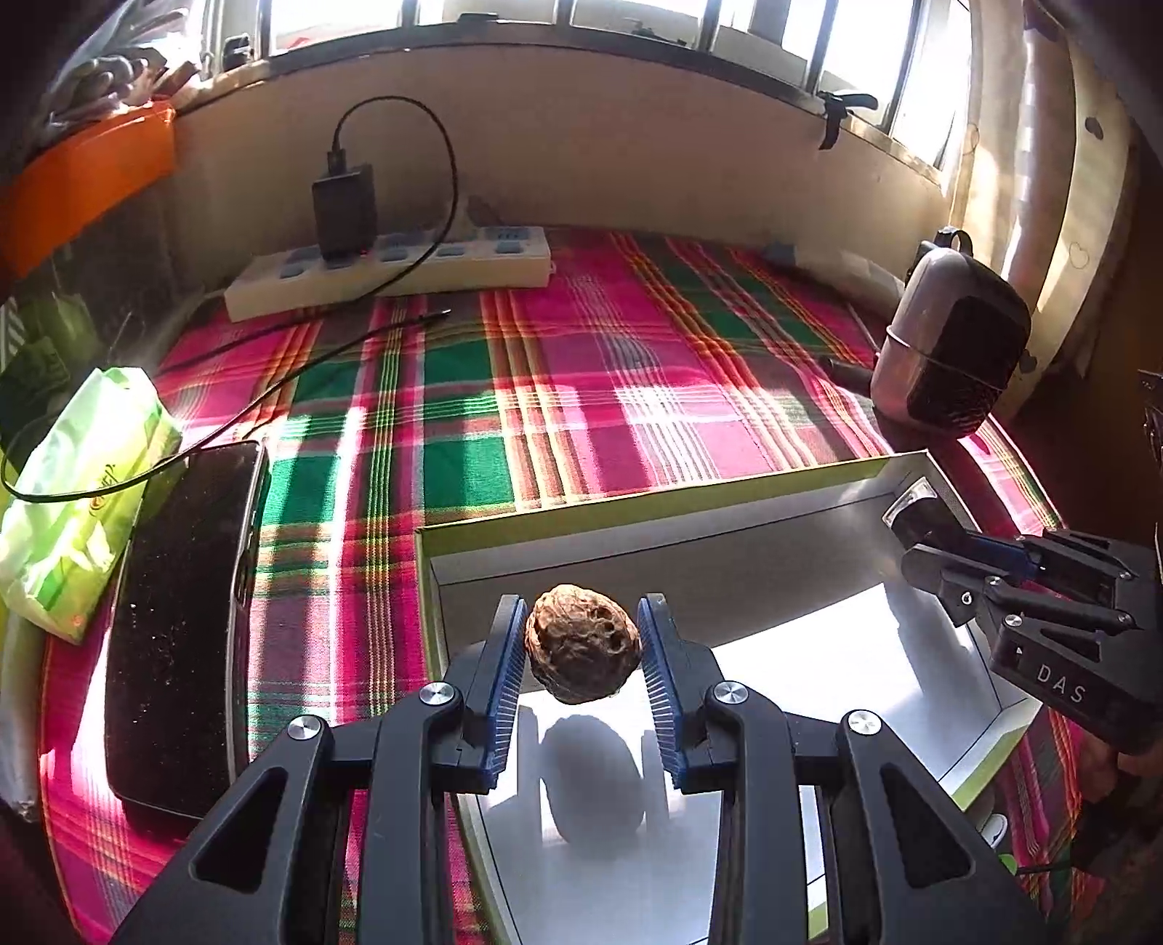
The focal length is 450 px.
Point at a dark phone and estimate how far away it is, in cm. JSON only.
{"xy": [203, 509], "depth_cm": 14.2}
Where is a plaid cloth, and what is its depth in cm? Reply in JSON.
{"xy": [660, 362], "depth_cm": 25.4}
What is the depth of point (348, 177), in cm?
22.0
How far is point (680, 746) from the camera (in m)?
0.07
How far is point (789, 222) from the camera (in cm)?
42.1
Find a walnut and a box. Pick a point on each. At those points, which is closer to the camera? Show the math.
Walnut: pixel (583, 644), depth ~ 10.2 cm
Box: pixel (781, 572), depth ~ 17.1 cm
Comparison: 10.2 < 17.1
Closer to the camera: walnut
